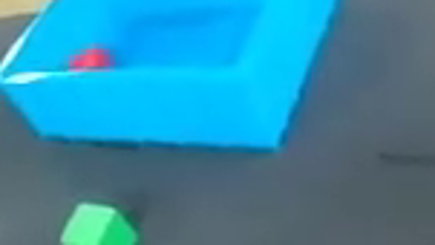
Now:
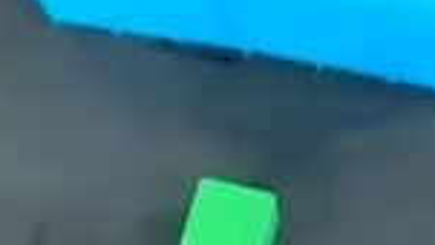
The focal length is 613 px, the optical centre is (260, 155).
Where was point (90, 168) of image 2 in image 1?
[48, 216]
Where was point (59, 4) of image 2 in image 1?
[43, 121]
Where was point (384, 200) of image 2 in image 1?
[207, 218]
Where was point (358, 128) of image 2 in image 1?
[202, 177]
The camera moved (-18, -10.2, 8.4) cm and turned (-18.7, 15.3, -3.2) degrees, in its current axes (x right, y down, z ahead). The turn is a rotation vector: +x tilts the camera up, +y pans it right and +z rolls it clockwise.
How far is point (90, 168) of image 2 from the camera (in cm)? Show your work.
In image 1: (48, 216)
Lens distortion: too large to triangulate
Depth: about 27.4 cm
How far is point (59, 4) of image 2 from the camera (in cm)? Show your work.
In image 1: (43, 121)
Lens distortion: too large to triangulate
Depth: about 28.4 cm
